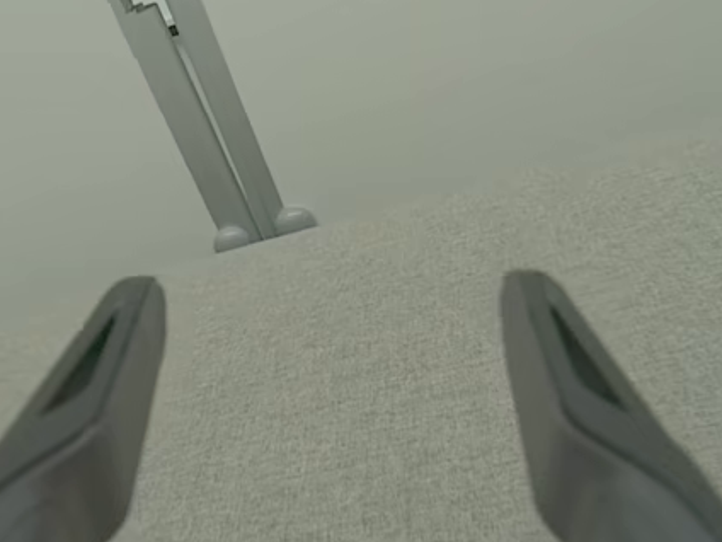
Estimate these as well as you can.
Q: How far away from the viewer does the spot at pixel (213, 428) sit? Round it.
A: 33 cm
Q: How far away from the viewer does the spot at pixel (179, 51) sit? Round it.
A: 74 cm
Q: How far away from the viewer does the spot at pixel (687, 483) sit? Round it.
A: 8 cm
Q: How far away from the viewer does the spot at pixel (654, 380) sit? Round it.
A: 29 cm
